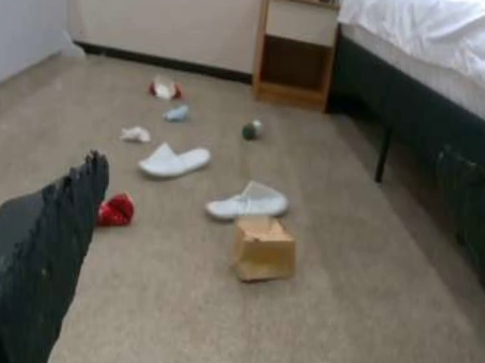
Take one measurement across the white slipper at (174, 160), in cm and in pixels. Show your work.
Actual size ≈ 22.6 cm
Opposite edges: (143, 160), (209, 160)
Size in pixels = 209 - 143 = 66 px
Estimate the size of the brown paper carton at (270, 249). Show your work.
Actual size ≈ 14.1 cm
Opposite edges: (235, 249), (294, 249)
Size in pixels = 294 - 235 = 59 px
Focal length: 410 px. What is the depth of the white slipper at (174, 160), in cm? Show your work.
Depth = focal length * actual size / size in pixels = 410 * 22.6 / 66 = 140.4 cm
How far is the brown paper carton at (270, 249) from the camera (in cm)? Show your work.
Depth = focal length * actual size / size in pixels = 410 * 14.1 / 59 = 98.0 cm
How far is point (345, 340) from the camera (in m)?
0.837
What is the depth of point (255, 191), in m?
1.220
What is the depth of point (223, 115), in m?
1.925
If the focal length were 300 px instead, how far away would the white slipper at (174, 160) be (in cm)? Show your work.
Depth = focal length * actual size / size in pixels = 300 * 22.6 / 66 = 102.7 cm
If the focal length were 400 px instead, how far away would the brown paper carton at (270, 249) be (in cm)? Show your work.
Depth = focal length * actual size / size in pixels = 400 * 14.1 / 59 = 95.6 cm
